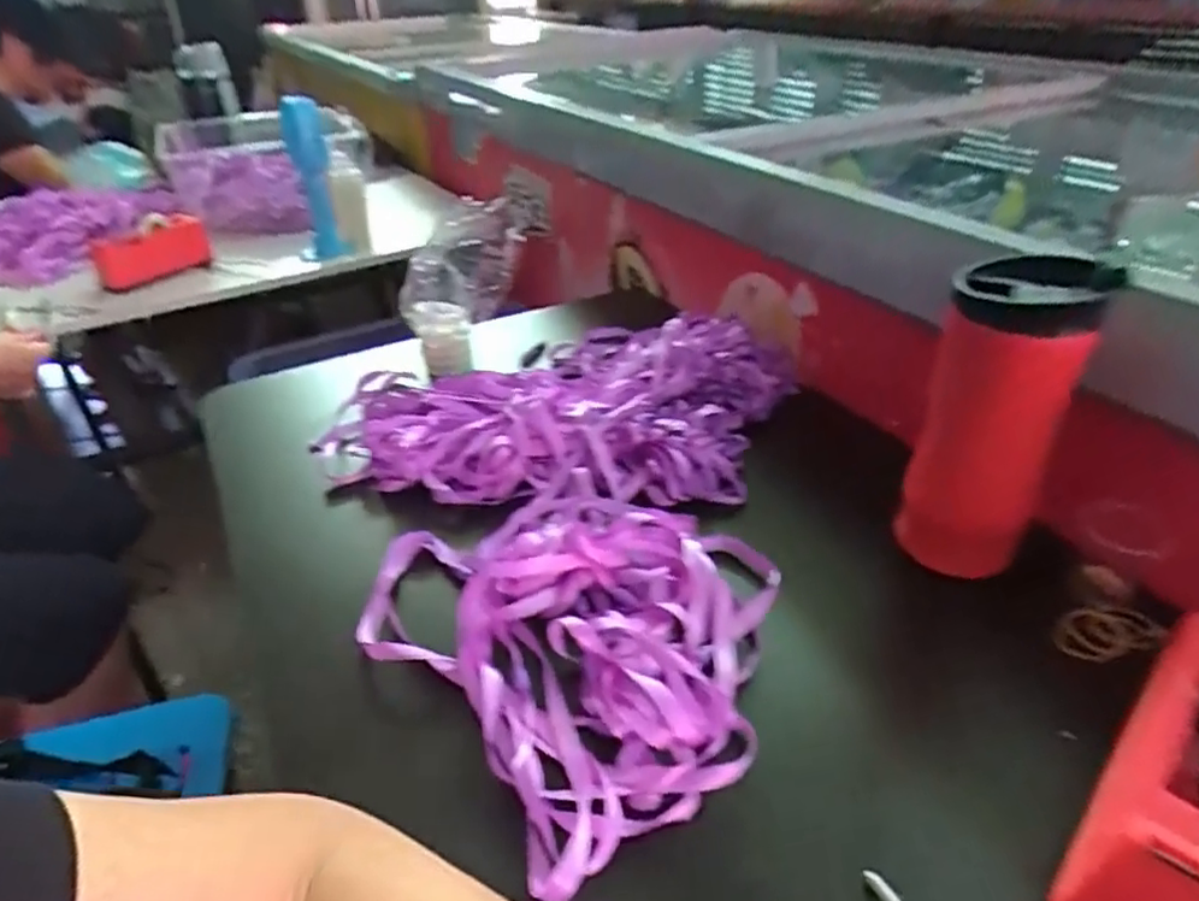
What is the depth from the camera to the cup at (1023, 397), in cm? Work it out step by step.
Edge pixels: (1054, 253), (927, 569)
Physical span across the view ≈ 20.5 cm
Span in pixels = √((1054 − 927)² + (569 − 253)²) = 341 px
Focal length ≈ 750 px
Distance from the camera = focal length × physical span ÷ span in pixels = 750 × 20.5 ÷ 341 = 45.1 cm
